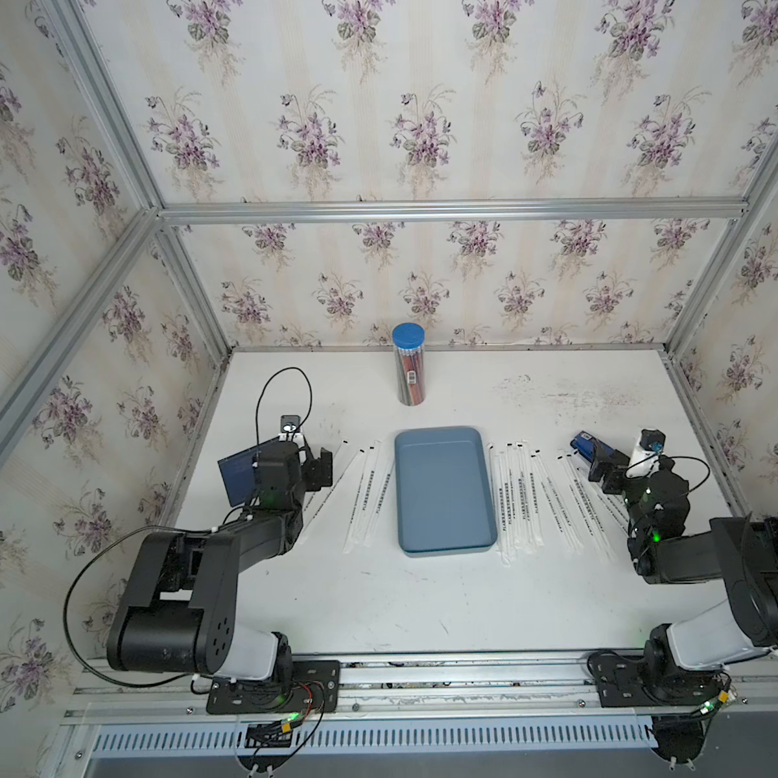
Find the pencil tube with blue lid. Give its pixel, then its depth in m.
(409, 338), 0.978 m
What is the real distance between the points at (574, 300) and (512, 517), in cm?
57.2
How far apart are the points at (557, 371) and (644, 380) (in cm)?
21.3
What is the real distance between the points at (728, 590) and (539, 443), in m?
0.559
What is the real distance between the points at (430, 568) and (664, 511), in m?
0.415
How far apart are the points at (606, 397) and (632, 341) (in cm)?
24.4
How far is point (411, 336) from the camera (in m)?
0.978
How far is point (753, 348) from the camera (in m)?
1.009
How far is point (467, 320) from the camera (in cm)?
122.5
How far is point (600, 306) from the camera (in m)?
1.195
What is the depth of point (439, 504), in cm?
94.8
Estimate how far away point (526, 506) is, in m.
0.946
